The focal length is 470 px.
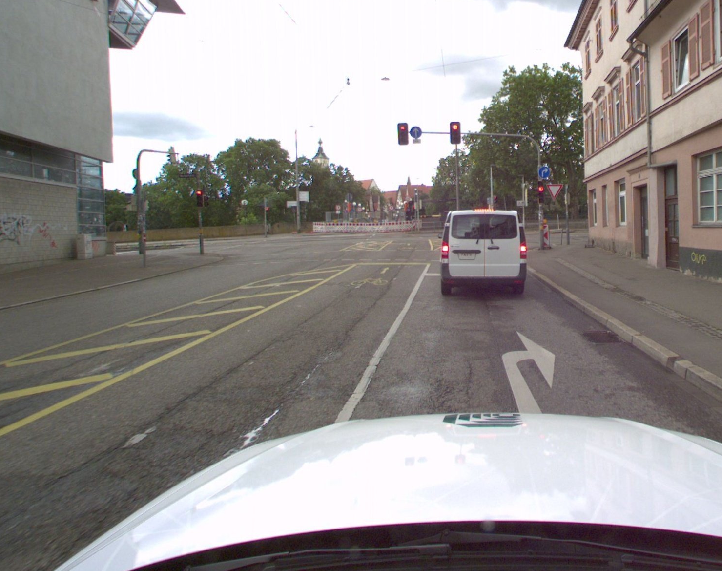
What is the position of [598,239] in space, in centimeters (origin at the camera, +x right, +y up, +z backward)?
(1112, 204, -2017)

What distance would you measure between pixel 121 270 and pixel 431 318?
15980mm

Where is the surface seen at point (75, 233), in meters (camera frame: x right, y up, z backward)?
(-12.47, 2.53, -25.39)

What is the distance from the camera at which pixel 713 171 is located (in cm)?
949

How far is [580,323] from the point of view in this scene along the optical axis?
23.2 ft

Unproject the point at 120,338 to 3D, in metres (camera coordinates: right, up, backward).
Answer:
(-3.33, -0.71, -8.11)

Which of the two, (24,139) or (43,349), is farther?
(24,139)

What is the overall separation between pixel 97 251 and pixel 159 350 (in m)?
22.8

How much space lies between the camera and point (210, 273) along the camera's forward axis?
58.5 feet

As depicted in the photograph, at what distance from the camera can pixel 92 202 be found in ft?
87.2

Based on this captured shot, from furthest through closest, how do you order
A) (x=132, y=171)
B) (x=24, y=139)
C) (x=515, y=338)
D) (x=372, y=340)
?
(x=132, y=171) → (x=24, y=139) → (x=372, y=340) → (x=515, y=338)

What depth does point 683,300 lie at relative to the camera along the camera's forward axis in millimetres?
7701

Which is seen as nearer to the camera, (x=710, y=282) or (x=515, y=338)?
(x=515, y=338)

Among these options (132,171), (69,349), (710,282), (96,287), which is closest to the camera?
(69,349)

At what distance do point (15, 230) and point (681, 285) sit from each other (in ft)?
76.0

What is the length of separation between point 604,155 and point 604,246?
3966 mm

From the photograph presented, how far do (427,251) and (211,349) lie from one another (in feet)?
54.8

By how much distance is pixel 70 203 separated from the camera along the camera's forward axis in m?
24.9

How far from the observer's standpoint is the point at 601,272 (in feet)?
41.2

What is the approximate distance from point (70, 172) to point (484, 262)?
22.2 metres

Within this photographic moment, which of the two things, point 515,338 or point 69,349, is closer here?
point 515,338

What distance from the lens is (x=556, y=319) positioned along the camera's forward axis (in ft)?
24.2

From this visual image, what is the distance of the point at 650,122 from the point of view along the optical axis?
12439mm
